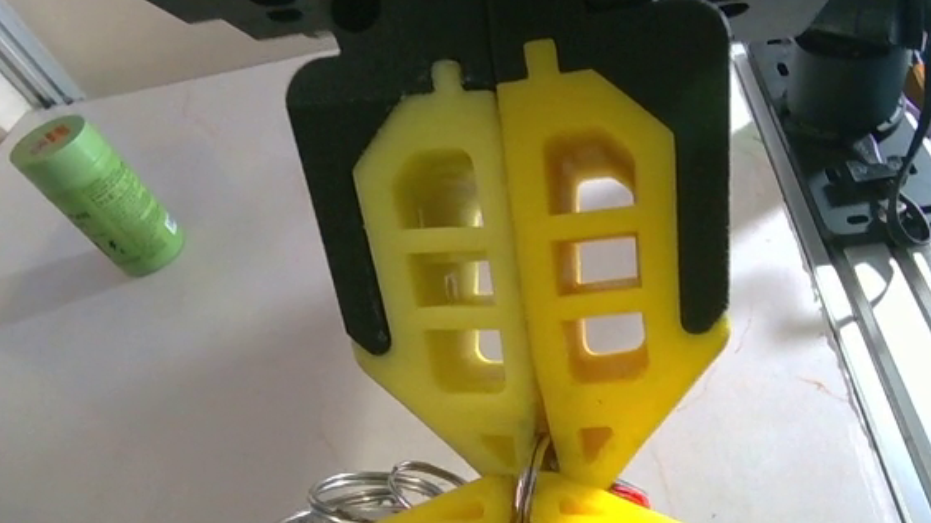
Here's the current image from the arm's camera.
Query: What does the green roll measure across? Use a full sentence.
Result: Measured across, the green roll comes to 5.0 cm.
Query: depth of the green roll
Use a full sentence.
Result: Measured from the camera, the green roll is 39.1 cm away.
